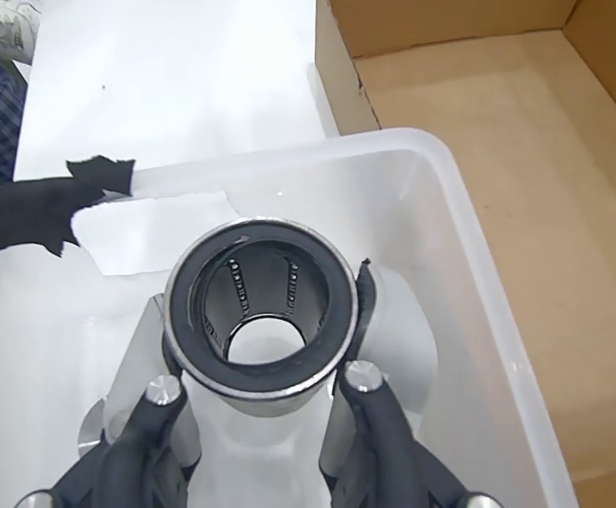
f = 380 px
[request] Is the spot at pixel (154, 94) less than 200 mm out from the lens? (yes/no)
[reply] no
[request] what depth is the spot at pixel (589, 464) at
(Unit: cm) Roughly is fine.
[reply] 18 cm
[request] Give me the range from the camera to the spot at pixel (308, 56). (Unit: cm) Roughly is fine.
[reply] 31 cm
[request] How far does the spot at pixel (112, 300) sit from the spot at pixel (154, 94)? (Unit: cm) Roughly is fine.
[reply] 17 cm
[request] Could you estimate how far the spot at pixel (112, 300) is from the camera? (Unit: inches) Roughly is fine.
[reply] 8 in
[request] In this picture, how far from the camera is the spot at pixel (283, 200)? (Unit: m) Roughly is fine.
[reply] 0.16 m
